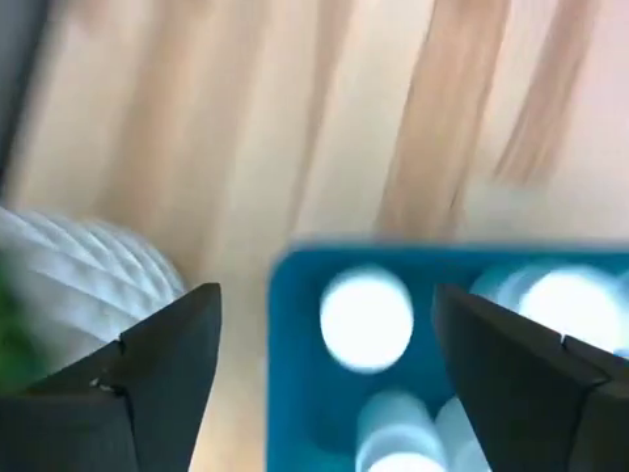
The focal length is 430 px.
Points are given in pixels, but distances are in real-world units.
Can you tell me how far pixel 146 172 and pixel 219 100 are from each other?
0.061 metres

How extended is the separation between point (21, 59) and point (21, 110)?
0.109ft

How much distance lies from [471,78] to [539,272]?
0.122 m

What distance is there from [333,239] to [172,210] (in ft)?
0.313

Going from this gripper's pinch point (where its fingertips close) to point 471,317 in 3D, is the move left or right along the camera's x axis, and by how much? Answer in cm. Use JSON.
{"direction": "right", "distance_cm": 2.6}

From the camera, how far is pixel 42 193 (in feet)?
0.835

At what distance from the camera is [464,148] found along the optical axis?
9.11 inches

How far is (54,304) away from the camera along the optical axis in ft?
0.412

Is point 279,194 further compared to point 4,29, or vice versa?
point 4,29

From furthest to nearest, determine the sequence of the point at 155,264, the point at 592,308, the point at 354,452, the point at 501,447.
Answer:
the point at 354,452, the point at 155,264, the point at 592,308, the point at 501,447

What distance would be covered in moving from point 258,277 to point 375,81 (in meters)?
0.127

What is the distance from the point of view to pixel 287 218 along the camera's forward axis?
0.239 meters

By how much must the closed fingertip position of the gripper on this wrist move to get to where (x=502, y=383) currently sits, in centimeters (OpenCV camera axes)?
(2.9, 0.9, -3.0)

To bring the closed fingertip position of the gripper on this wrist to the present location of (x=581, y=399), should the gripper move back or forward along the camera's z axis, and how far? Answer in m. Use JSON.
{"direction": "back", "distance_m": 0.048}

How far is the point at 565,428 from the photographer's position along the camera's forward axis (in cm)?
6.5

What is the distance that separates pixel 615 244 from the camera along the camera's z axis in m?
0.222

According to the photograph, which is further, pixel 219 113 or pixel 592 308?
pixel 219 113

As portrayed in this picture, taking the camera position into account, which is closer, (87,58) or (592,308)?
(592,308)

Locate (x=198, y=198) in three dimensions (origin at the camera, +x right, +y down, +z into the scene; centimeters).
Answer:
(-6.8, -2.2, 24.5)

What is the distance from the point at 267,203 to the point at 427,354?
0.119 metres

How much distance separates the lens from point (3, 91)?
0.260 m

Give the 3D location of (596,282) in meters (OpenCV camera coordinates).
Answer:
(0.100, 0.017, 0.155)

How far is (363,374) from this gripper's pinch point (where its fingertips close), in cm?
13.6

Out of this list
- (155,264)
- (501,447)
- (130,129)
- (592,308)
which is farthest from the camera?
(130,129)

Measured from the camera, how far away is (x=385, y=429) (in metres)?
0.178

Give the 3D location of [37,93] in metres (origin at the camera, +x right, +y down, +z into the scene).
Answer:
(-0.174, -0.089, 0.258)

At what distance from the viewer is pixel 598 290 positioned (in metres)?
0.154
